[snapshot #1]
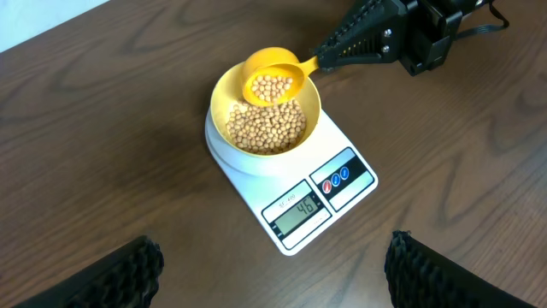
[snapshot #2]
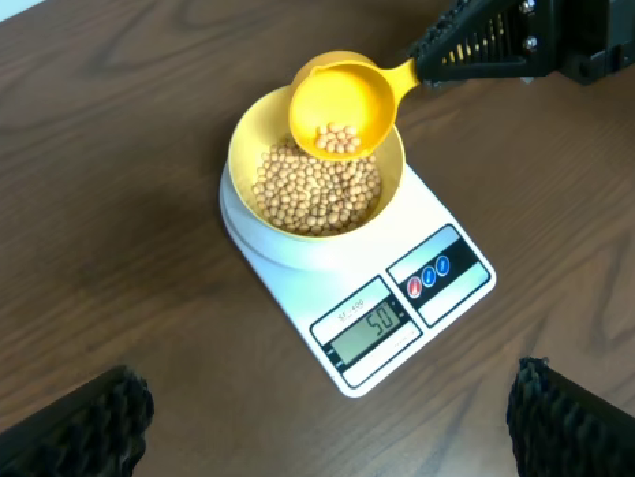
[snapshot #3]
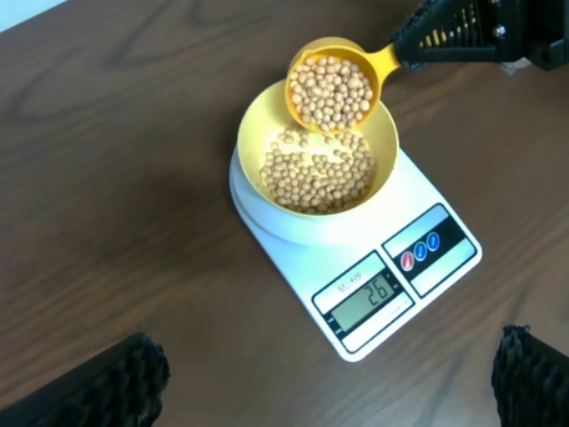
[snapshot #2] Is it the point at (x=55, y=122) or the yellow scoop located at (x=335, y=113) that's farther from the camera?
the point at (x=55, y=122)
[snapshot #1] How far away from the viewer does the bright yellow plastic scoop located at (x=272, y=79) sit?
294 mm
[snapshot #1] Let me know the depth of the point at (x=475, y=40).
462 mm
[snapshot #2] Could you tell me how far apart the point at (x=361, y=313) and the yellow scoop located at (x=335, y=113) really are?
147 mm
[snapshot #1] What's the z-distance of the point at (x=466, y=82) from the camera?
431 mm
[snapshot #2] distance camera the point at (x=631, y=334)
348 mm
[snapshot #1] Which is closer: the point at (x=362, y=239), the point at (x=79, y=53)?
the point at (x=362, y=239)
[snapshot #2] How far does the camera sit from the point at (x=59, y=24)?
438 mm
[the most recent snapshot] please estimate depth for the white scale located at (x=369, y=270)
329 mm
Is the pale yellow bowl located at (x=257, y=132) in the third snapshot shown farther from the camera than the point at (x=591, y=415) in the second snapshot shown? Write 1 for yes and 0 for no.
1
